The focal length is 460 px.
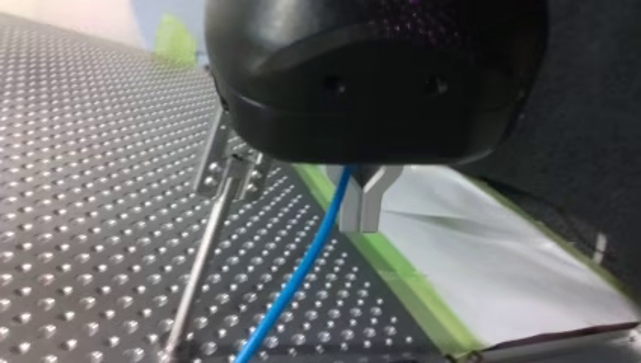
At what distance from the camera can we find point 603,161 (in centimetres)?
74.4

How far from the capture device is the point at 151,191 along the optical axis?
15.13 inches

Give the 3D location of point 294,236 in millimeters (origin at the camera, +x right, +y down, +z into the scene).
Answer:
(-28, 36, 407)

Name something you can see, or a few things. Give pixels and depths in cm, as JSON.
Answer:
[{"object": "post", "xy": [198, 262], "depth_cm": 22.5}]

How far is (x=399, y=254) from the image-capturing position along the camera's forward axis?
45.6cm

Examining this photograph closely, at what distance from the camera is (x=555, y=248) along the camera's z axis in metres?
0.703

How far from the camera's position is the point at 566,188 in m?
0.795

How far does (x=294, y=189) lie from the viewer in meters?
0.497

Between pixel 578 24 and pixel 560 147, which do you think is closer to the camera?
pixel 578 24

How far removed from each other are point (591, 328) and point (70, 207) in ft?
1.655

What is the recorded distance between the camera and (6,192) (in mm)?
313

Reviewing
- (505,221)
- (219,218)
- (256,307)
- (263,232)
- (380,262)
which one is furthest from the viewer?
(505,221)

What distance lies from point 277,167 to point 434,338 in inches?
10.57

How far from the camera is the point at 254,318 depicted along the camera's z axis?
30.0 centimetres

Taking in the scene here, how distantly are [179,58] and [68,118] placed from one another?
38.5 centimetres

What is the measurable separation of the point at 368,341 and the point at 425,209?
315 millimetres

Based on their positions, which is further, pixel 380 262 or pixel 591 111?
pixel 591 111

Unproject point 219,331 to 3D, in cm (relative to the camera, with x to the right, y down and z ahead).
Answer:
(-6.4, 8.2, 27.8)
